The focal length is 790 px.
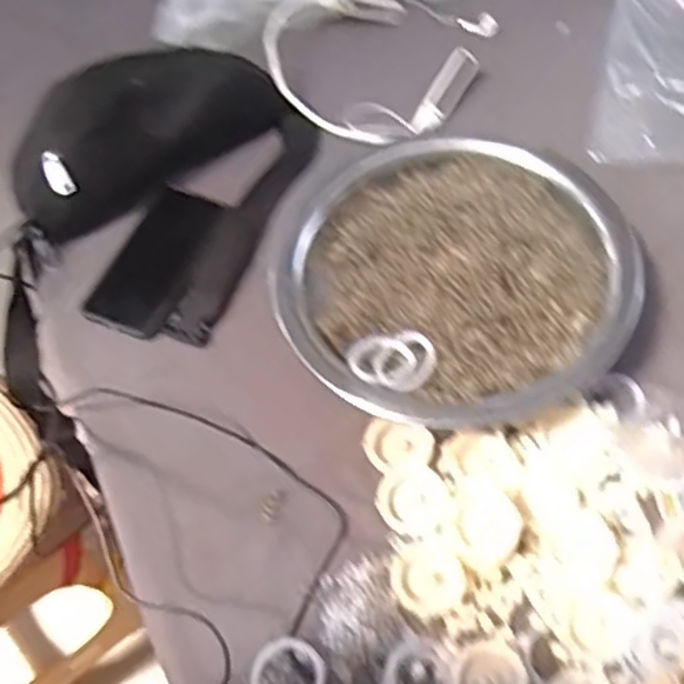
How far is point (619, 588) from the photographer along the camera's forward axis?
587 millimetres

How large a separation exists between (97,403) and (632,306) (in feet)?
1.508

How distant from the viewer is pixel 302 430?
0.679m

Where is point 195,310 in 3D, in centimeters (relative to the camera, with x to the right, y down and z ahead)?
(-13.3, -2.7, 73.8)

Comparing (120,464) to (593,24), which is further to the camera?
(593,24)

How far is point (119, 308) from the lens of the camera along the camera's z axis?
2.433 ft

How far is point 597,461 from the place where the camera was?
25.54 inches

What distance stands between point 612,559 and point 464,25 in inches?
25.34

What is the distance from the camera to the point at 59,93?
0.793m

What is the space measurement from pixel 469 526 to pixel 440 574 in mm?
43

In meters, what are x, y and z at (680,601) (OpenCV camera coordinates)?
(0.254, 0.195, 0.570)

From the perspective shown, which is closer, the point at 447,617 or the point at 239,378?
the point at 447,617

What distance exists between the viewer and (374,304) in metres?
0.738

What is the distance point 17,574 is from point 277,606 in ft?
1.258

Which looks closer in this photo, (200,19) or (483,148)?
(483,148)

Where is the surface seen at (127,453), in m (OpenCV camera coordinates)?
(-0.181, 0.094, 0.678)

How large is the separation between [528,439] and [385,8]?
1.805 feet

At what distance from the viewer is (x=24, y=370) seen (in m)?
0.759

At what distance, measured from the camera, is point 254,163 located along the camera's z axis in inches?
33.43

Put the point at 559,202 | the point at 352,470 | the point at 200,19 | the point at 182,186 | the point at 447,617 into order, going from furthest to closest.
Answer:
the point at 200,19 > the point at 182,186 > the point at 559,202 > the point at 352,470 > the point at 447,617

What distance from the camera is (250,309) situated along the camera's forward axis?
740mm

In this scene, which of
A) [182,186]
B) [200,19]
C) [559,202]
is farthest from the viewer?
[200,19]

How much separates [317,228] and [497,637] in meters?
0.386
